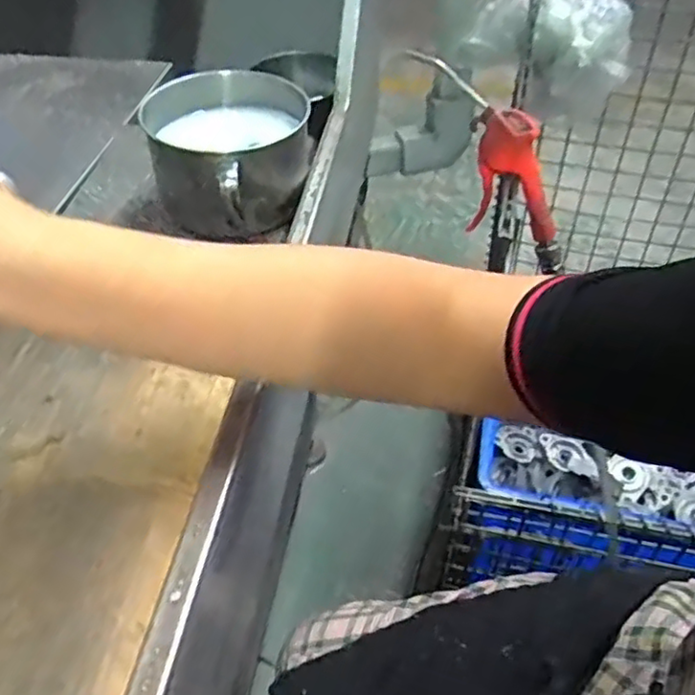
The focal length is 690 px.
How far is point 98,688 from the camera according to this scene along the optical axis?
31.2cm

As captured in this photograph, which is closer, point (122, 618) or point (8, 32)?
point (122, 618)

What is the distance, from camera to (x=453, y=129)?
42.75 inches

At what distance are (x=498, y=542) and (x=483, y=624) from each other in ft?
0.918

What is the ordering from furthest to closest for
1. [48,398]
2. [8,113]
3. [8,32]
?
1. [8,32]
2. [8,113]
3. [48,398]

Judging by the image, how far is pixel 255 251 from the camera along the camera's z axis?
0.360 m

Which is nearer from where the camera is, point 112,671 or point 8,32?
point 112,671

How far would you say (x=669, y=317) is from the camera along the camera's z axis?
1.019ft

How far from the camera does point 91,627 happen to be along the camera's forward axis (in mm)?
332

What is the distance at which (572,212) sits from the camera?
1583 millimetres

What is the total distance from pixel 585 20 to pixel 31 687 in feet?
3.276

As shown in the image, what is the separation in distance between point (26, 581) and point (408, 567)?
1.013 metres

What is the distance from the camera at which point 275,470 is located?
18.56 inches

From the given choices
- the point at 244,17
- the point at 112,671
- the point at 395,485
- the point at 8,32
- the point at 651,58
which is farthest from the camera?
the point at 651,58

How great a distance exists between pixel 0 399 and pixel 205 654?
1.236ft

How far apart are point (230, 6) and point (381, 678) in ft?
3.280

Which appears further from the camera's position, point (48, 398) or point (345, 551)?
point (345, 551)

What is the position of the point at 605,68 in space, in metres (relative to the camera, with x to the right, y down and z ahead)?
(0.381, -0.412, 1.014)

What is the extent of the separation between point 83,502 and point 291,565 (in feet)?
3.078

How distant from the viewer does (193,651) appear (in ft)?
2.185

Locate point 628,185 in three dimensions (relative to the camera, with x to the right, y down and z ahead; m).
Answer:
(0.612, -0.353, 1.496)

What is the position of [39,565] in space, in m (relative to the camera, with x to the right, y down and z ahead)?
(-0.157, 0.111, 0.350)

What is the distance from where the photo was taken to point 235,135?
2.035 ft
